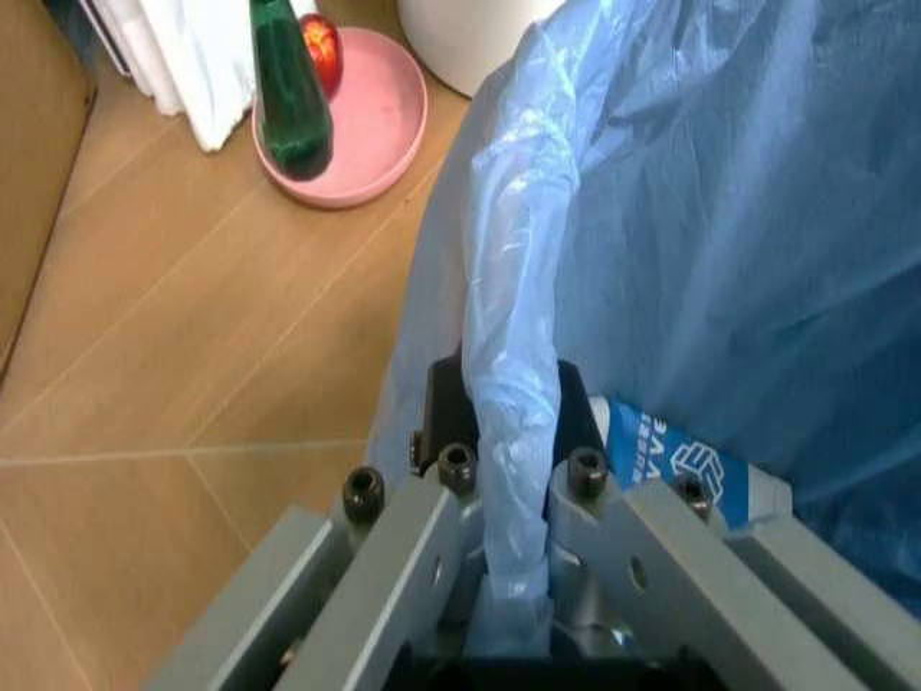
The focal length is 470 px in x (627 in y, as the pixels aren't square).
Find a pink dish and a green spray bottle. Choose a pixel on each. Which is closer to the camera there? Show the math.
Pink dish: pixel (379, 138), depth ~ 57.5 cm
Green spray bottle: pixel (291, 101), depth ~ 49.2 cm
Comparison: 49.2 < 57.5
Closer: green spray bottle
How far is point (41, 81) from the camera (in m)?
0.503
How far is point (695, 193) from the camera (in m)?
0.188
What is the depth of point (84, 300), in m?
0.493
